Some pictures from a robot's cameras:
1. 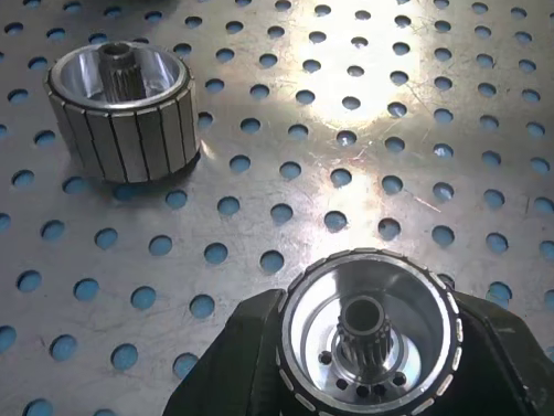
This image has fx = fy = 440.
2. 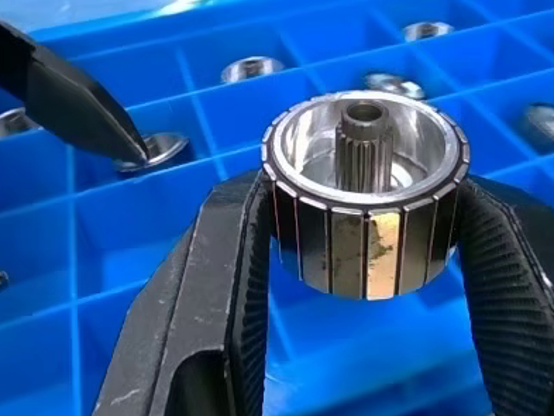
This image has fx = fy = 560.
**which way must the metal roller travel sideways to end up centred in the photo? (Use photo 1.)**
right

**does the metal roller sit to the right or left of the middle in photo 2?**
right

